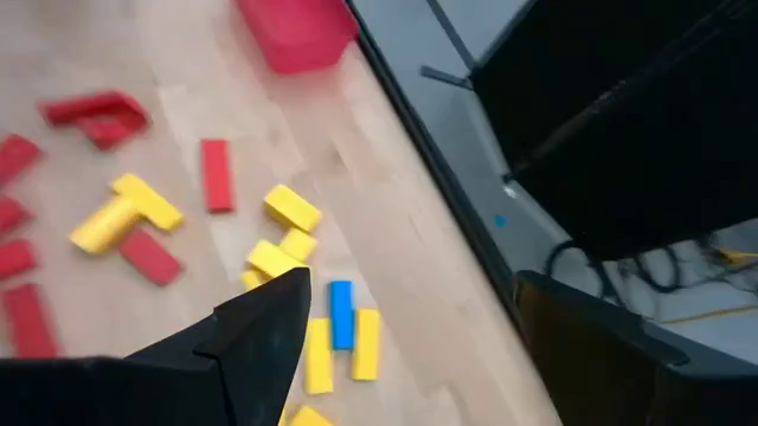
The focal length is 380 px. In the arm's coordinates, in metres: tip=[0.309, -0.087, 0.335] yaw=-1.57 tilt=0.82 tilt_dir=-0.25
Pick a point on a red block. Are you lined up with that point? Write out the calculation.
Red block: pixel (140, 249)
Spot straight below the gripper: (308, 360)
Gap right in the image ≈ -0.182 m
Gap up in the image ≈ 0.102 m
Image right, in the arm's axes = (cos(yaw), sin(yaw)) = (cos(-1.57), sin(-1.57)) = (0.001, -1.000)
Image up, in the arm's axes = (-sin(yaw), cos(yaw)) = (1.000, 0.001)
Move = gap right * image right + gap up * image up = -0.182 * (0.001, -1.000) + 0.102 * (1.000, 0.001) = (0.102, 0.182) m
Target = tip + move = (0.309, -0.087) + (0.102, 0.182) = (0.411, 0.095) m
Distance to move = sqrt(0.102^2 + 0.182^2) = 0.209 m
Lined up (within 0.02 m)? 0.209 >= 0.02, so no
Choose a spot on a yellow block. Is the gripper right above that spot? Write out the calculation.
Yellow block: pixel (290, 208)
Spot straight below the gripper: (308, 360)
Gap right in the image ≈ -0.035 m
Gap up in the image ≈ 0.162 m
Image right, in the arm's axes = (cos(yaw), sin(yaw)) = (cos(-1.57), sin(-1.57)) = (0.001, -1.000)
Image up, in the arm's axes = (-sin(yaw), cos(yaw)) = (1.000, 0.001)
Move = gap right * image right + gap up * image up = -0.035 * (0.001, -1.000) + 0.162 * (1.000, 0.001) = (0.162, 0.035) m
Target = tip + move = (0.309, -0.087) + (0.162, 0.035) = (0.471, -0.052) m
Distance to move = sqrt(0.162^2 + 0.035^2) = 0.166 m
Lined up (within 0.02 m)? 0.166 >= 0.02, so no
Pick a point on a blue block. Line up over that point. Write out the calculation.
Blue block: pixel (340, 288)
Spot straight below the gripper: (308, 360)
Gap right in the image ≈ 0.029 m
Gap up in the image ≈ 0.078 m
Image right, in the arm's axes = (cos(yaw), sin(yaw)) = (cos(-1.57), sin(-1.57)) = (0.001, -1.000)
Image up, in the arm's axes = (-sin(yaw), cos(yaw)) = (1.000, 0.001)
Move = gap right * image right + gap up * image up = 0.029 * (0.001, -1.000) + 0.078 * (1.000, 0.001) = (0.078, -0.029) m
Target = tip + move = (0.309, -0.087) + (0.078, -0.029) = (0.387, -0.116) m
Distance to move = sqrt(0.078^2 + (-0.029)^2) = 0.083 m
Lined up to begin with (within 0.02 m)? 0.083 >= 0.02, so no
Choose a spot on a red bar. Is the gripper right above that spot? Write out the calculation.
Red bar: pixel (219, 199)
Spot straight below the gripper: (308, 360)
Gap right in the image ≈ -0.115 m
Gap up in the image ≈ 0.169 m
Image right, in the arm's axes = (cos(yaw), sin(yaw)) = (cos(-1.57), sin(-1.57)) = (0.001, -1.000)
Image up, in the arm's axes = (-sin(yaw), cos(yaw)) = (1.000, 0.001)
Move = gap right * image right + gap up * image up = -0.115 * (0.001, -1.000) + 0.169 * (1.000, 0.001) = (0.169, 0.115) m
Target = tip + move = (0.309, -0.087) + (0.169, 0.115) = (0.478, 0.028) m
Distance to move = sqrt(0.169^2 + 0.115^2) = 0.204 m
Lined up (within 0.02 m)? 0.204 >= 0.02, so no
